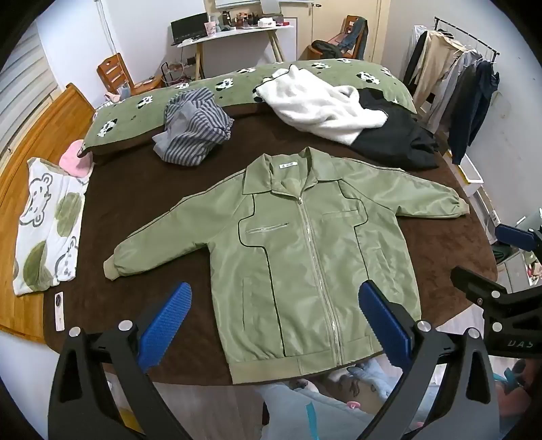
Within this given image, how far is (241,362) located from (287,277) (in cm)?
23.6

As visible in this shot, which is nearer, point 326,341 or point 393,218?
point 326,341

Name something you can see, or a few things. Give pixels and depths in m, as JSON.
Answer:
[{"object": "black garment", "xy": [396, 138], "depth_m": 0.659}, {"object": "green panda quilt", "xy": [142, 112], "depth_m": 0.745}, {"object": "striped garment", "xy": [196, 128], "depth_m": 0.631}, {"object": "brown bed cover", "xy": [142, 196], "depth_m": 0.663}, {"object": "white fleece", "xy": [322, 105], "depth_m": 0.667}, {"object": "green zip-up jacket", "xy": [298, 250], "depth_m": 0.532}]

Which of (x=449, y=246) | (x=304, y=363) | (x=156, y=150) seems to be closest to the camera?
(x=304, y=363)

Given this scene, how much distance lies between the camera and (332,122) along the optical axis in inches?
26.42

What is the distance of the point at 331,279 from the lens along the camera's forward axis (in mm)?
481

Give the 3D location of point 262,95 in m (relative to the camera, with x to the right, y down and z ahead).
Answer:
(-0.039, -0.547, 0.764)

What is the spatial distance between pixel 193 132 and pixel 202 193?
230 mm

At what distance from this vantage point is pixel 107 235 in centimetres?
59.0

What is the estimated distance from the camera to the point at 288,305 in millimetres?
453

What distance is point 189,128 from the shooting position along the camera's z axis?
2.125 feet

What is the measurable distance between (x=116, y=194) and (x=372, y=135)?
3.480ft

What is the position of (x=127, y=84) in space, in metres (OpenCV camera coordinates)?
(-1.452, -1.404, 1.337)

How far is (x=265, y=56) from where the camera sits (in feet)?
5.531

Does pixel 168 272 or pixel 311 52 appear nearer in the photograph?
pixel 168 272

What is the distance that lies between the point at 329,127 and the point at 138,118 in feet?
2.798

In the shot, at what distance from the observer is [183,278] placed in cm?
51.0

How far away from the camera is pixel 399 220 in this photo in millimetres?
555
